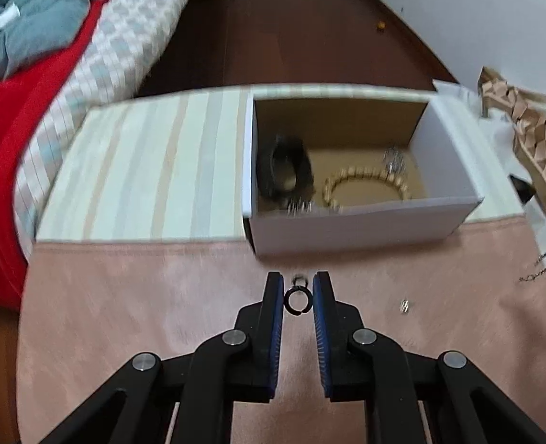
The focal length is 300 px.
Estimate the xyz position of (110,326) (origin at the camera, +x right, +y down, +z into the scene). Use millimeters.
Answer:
(-142, 92, 215)

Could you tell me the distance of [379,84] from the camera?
1.061 meters

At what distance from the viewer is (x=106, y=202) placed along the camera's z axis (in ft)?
0.898

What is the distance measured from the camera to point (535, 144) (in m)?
0.551

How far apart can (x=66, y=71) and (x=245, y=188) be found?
0.426 metres

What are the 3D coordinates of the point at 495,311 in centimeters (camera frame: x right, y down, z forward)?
(20.7, 8.9, 20.8)

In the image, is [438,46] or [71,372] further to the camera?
[438,46]

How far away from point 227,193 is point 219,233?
0.042 metres

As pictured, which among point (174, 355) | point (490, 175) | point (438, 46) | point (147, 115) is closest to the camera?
point (174, 355)

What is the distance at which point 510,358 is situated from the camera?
0.184 meters

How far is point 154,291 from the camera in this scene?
0.759 feet

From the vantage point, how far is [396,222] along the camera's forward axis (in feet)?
0.666

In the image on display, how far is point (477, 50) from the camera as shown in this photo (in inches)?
31.00

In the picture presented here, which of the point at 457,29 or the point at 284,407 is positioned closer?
the point at 284,407

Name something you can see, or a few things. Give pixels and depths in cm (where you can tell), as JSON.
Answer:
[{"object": "black band", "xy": [284, 171]}, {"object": "bed", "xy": [31, 46]}, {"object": "black ring", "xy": [297, 301]}, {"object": "pink bench", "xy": [127, 310], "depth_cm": 22.3}, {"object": "open white box", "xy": [366, 221], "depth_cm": 19.7}, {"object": "small stud", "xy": [405, 306], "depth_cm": 22.0}]

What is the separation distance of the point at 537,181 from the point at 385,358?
0.804m

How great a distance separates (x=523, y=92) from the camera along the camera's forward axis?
582 millimetres

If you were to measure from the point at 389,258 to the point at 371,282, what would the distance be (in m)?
0.028
